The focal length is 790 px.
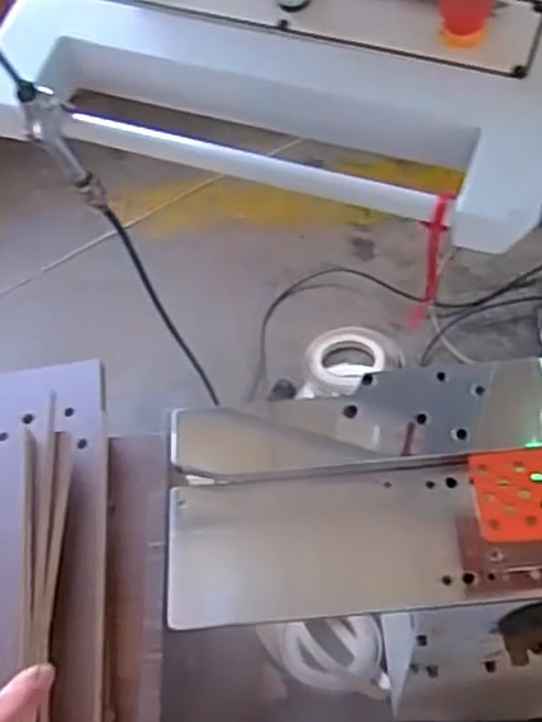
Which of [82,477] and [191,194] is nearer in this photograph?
[82,477]

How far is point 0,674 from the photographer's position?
0.571 metres

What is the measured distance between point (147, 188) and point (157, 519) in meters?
1.662

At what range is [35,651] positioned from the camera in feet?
2.023

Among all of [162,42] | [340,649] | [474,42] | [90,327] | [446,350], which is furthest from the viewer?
[90,327]

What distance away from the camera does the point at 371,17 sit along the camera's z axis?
2.150ft

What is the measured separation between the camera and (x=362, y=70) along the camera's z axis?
2.147 ft

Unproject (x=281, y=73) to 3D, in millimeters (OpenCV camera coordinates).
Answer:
(10, -243, 670)

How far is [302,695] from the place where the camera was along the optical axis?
1.440m

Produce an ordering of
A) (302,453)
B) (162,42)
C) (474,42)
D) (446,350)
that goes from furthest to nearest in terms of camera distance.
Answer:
1. (446,350)
2. (302,453)
3. (162,42)
4. (474,42)

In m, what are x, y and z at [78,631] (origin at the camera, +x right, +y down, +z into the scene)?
(-0.158, 0.223, 0.656)

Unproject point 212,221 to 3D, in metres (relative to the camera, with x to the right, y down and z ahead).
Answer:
(-0.159, -0.385, 2.198)

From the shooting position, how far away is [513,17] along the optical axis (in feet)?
2.076

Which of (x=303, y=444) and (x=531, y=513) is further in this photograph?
(x=303, y=444)

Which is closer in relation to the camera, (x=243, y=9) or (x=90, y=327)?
(x=243, y=9)

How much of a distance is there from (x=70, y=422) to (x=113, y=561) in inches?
5.65

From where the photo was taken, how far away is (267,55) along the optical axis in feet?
2.212

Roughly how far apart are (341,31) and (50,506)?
1.543ft

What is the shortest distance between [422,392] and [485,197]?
0.820ft

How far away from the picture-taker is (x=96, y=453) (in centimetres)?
76.2

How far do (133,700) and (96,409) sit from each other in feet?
0.926

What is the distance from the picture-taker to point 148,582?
2.346 feet

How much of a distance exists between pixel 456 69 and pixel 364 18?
0.303 feet
